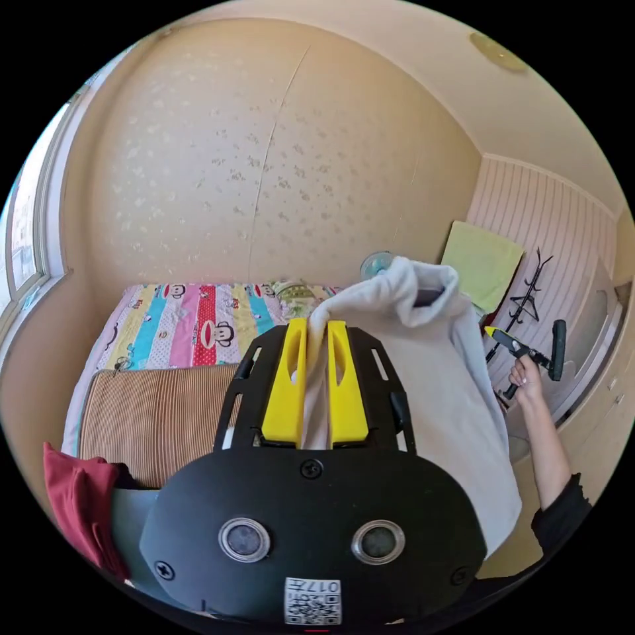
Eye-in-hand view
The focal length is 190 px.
1. Could you check which is nearer to the camera, point 178,237 or point 401,216?
point 178,237
2. Please estimate how far point 195,319 lies from point 201,182.
43.4 inches
3. Next: depth of point 341,264 minus depth of point 153,354.
49.9 inches
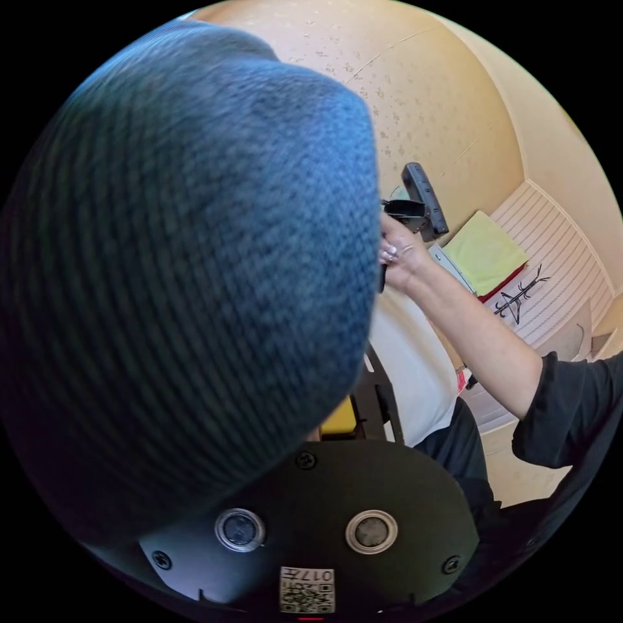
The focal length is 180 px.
4. Could you check which is nearer to the camera, point 434,176 or point 470,235?
point 434,176
5. Please estimate how far point 470,235 lies from point 434,176.
53.2 inches
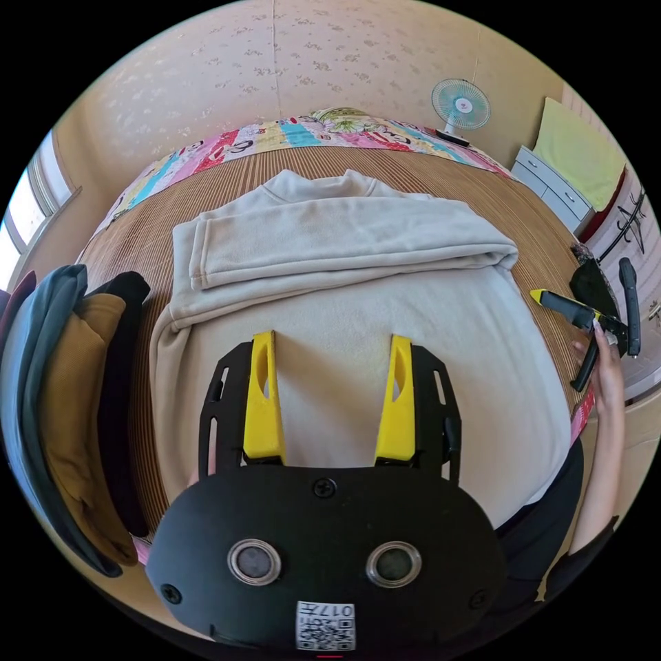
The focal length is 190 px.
6. Could you check which is nearer to the camera, point 299,374 or point 366,253?
point 299,374
7. Please estimate how far point 193,412 lies from point 184,206.
20.5 inches
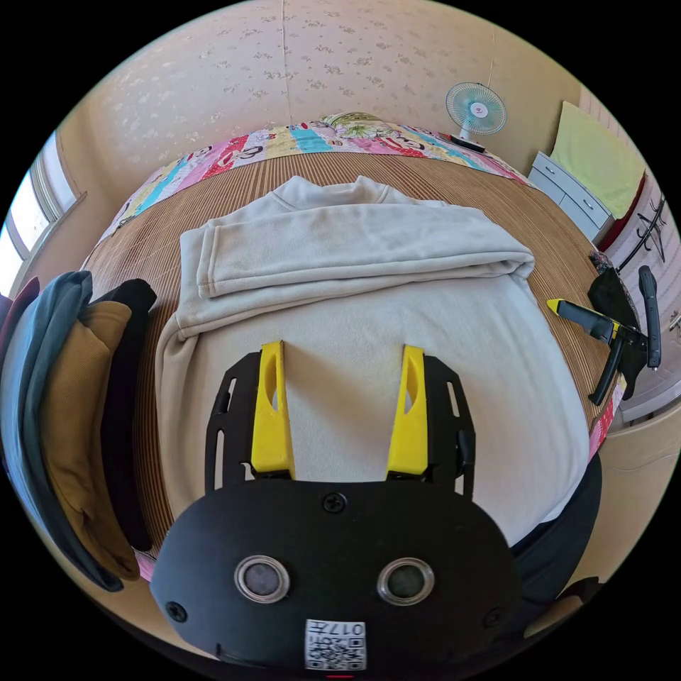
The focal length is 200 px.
8. Please estimate how far point 476,346 lies from point 467,254.
5.1 inches
